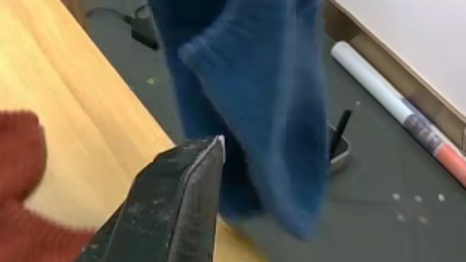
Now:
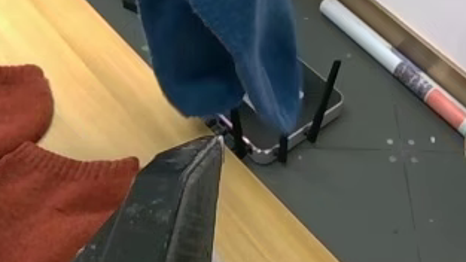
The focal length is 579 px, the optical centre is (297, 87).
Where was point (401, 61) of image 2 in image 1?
[412, 113]
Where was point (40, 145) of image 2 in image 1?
[27, 205]
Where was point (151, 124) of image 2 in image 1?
hidden
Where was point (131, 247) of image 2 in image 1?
on the gripper
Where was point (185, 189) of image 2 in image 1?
on the gripper
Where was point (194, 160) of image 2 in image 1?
on the gripper
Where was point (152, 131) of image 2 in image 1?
hidden
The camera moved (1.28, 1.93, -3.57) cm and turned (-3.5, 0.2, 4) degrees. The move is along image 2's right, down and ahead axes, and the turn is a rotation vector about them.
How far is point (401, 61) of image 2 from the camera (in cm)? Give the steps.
Same point in image 1: (412, 113)
Lens distortion: small
With the camera's turn undone = (412, 113) rotated by (3.5, -0.2, -4) degrees = (410, 70)
Shift in x = 410 - 401 = 9 px, too small to triangulate
Depth by eye ≈ 125.7 cm
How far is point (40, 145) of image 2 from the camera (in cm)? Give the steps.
Same point in image 1: (27, 205)
Lens distortion: small
With the camera's turn undone = (27, 205) rotated by (3.5, -0.2, -4) degrees = (35, 187)
Shift in y = 187 - 145 = 42 px
Pixels from centre = 187 - 87 = 100 px
Depth = (focal length × move down - pixels from centre × move ahead) / shift = (579 × 1.93 - 100 × (-3.57)) / 42 = (1117.47 - (-357)) / 42 = 1474.47 / 42 = 35.1 cm
